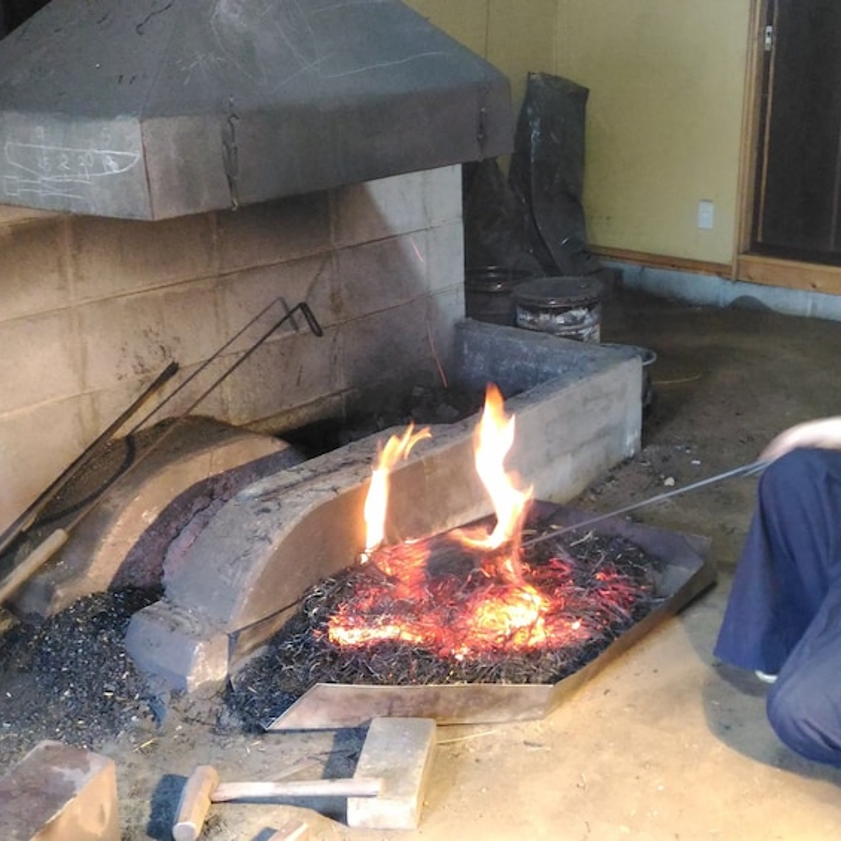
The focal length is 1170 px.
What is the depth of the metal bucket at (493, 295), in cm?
509.8
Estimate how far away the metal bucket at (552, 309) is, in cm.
428.5
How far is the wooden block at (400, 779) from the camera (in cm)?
234.8
